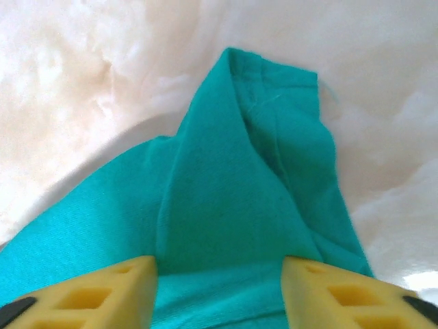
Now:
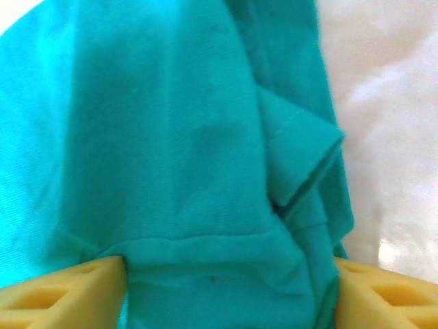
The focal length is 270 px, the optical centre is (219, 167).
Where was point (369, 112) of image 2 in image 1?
[367, 227]
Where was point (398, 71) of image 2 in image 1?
[392, 195]
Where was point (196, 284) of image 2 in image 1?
out of view
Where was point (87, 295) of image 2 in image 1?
on the gripper
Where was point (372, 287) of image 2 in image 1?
on the gripper
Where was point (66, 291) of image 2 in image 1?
on the gripper
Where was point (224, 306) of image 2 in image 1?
out of view
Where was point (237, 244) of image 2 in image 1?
out of view
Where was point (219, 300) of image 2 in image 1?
out of view
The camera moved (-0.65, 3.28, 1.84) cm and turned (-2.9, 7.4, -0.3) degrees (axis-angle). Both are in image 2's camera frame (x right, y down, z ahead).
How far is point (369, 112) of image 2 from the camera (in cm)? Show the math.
In image 1: (367, 227)
Lens distortion: small
Corrected for the turn = (367, 227) rotated by (2.9, -7.4, 0.3) degrees = (323, 210)
Parallax in y = 210 - 112 = 98 px
Pixels from centre = 210 - 167 = 43 px
Depth = (focal length * move down - pixels from centre * move ahead) / parallax = (270 * 3.28 - 43 * 1.84) / 98 = (885.6 - 79.12) / 98 = 806.48 / 98 = 8.2 cm
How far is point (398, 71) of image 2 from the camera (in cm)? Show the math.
In image 1: (392, 195)
Lens distortion: small
Corrected for the turn = (392, 195) rotated by (2.9, -7.4, 0.3) degrees = (346, 181)
Parallax in y = 181 - 71 = 110 px
Pixels from centre = 181 - 167 = 14 px
Depth = (focal length * move down - pixels from centre * move ahead) / parallax = (270 * 3.28 - 14 * 1.84) / 110 = (885.6 - 25.76) / 110 = 859.84 / 110 = 7.8 cm
